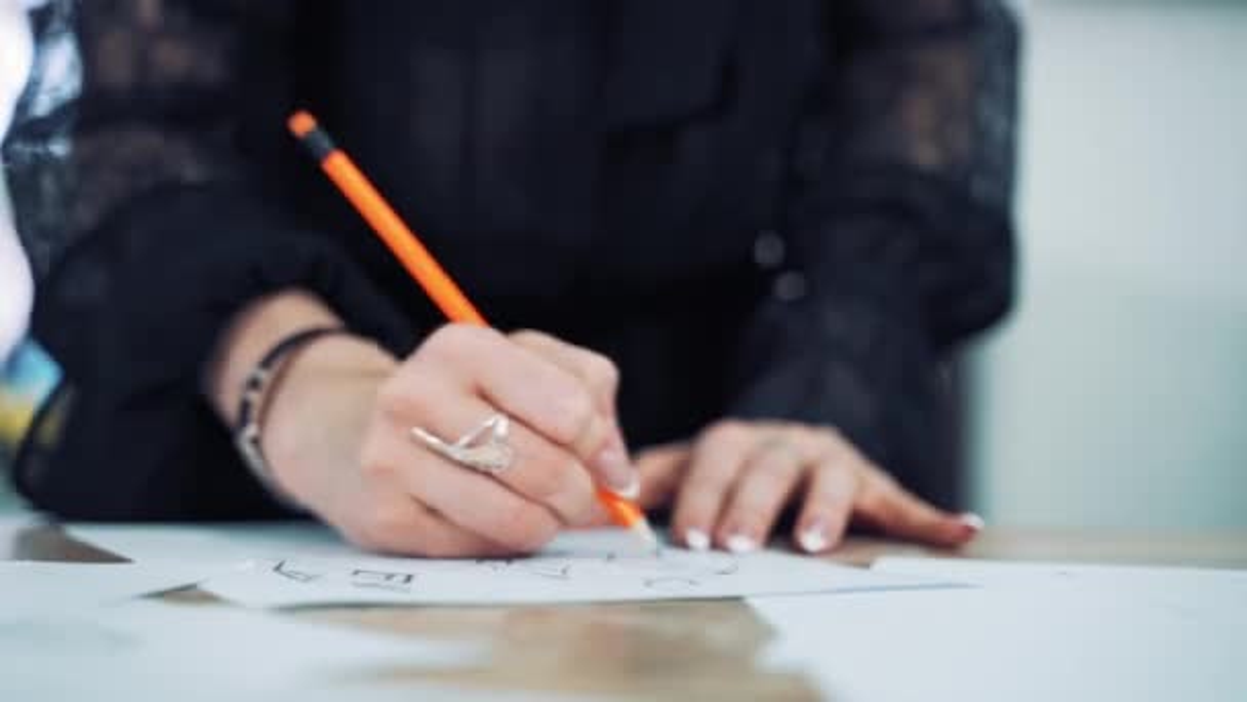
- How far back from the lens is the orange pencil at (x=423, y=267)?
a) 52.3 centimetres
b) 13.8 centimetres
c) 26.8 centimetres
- a) 52.3 centimetres
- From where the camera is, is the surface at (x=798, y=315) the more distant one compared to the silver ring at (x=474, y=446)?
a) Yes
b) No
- a) Yes
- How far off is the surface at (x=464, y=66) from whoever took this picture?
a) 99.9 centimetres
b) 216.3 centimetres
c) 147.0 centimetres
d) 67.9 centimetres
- d) 67.9 centimetres
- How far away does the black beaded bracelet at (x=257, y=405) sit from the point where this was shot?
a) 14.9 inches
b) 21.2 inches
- b) 21.2 inches
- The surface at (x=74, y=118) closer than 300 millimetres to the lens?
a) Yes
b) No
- b) No
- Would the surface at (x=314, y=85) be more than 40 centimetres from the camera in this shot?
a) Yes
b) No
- a) Yes
